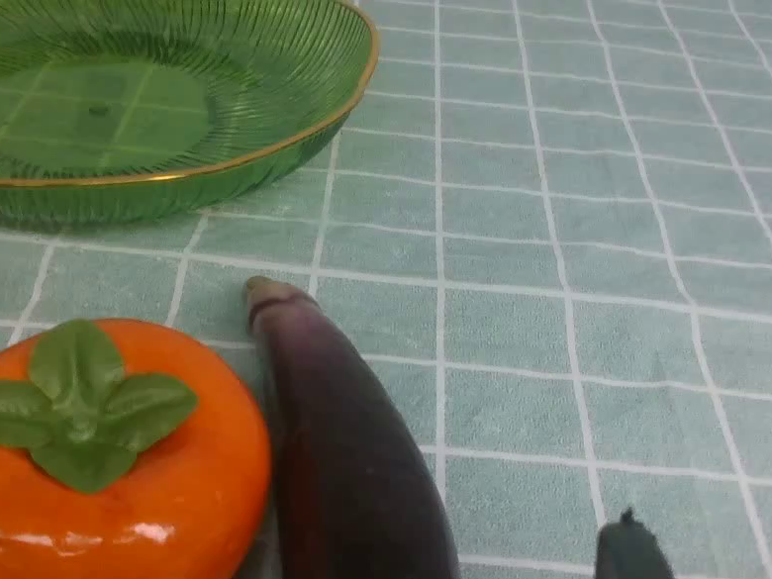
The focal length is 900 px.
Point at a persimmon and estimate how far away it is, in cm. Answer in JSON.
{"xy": [83, 481], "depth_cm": 18.1}
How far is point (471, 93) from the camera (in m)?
0.460
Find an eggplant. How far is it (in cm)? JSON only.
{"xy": [369, 560], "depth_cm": 18.4}
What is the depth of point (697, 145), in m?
0.437
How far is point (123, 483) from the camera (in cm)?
18.6
